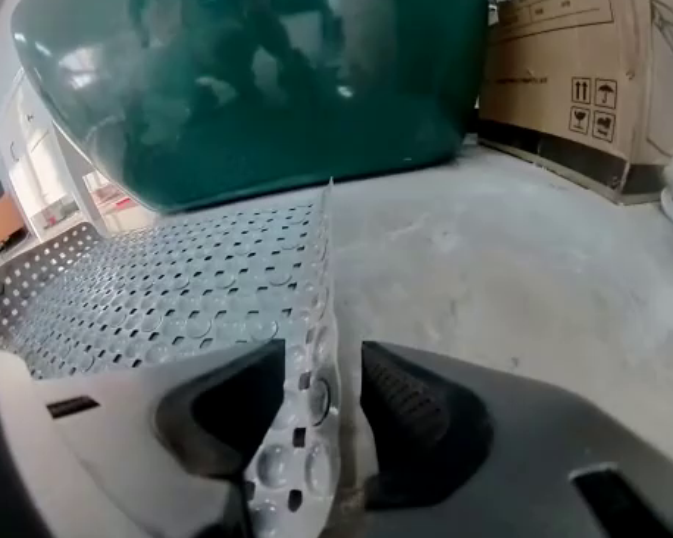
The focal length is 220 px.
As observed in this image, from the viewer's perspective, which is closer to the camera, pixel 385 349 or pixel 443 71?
pixel 385 349

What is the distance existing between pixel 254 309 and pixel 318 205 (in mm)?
193

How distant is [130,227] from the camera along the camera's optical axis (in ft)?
1.339

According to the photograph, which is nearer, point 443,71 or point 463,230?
point 463,230

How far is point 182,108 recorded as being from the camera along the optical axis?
0.784ft

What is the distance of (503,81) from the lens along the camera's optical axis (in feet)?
1.110

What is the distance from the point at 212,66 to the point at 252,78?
0.201ft

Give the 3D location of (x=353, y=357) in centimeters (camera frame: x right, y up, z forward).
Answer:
(1.0, -5.3, 13.3)

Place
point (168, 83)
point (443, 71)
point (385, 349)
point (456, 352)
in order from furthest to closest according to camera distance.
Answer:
point (443, 71), point (168, 83), point (456, 352), point (385, 349)

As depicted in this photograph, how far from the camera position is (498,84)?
1.161 feet

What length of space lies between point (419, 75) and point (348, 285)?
12.81 inches

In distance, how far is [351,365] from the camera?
5.29 inches

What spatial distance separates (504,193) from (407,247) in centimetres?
20.0

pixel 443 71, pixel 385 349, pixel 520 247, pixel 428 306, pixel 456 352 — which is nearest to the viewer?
pixel 385 349

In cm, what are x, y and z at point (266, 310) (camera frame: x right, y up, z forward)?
(-5.2, -3.2, 16.3)

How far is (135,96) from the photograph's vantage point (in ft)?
0.674

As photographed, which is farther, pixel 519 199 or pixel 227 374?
pixel 519 199

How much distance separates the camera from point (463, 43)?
0.705 ft

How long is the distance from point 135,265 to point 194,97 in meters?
0.262

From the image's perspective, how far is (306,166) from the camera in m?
0.344

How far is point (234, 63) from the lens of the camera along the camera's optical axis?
20.6 cm

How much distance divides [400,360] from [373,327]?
0.063 meters

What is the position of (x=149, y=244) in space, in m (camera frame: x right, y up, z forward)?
(-0.299, 0.029, 0.289)
